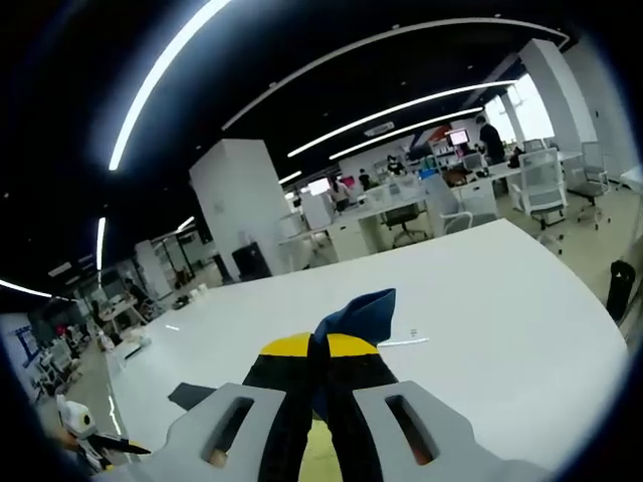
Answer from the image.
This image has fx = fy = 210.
Q: What's the z-distance of the point at <208, 200> from the camera?
A: 3.17 m.
Q: By how much does the camera's distance to the point at <393, 186> exceed its distance to the point at <410, 352>?
A: 1.83 m.
Q: Depth reading at the point at <216, 256>?
A: 3.54 m.
Q: Length of the straight line joining the point at <287, 298> and the point at <216, 256>?
A: 3.12 m.
Q: Of the point at <284, 255> and the point at <440, 122>, which sits deeper in the scene?
A: The point at <440, 122>.
